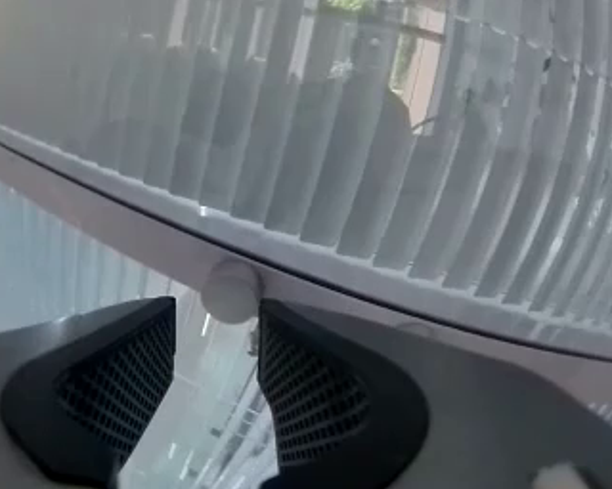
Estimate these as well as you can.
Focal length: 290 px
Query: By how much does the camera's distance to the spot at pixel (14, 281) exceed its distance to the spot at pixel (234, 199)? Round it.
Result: ~3 inches.
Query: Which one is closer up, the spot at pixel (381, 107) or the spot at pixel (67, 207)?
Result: The spot at pixel (381, 107).
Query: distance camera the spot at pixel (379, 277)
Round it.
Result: ~6 inches.
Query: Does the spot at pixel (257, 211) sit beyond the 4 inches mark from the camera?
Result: Yes.
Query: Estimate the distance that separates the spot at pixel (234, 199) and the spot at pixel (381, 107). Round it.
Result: ~3 inches.
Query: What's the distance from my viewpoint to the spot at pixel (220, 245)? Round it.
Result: ~6 inches.
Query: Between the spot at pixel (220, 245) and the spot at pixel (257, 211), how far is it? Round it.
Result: ~1 inch.
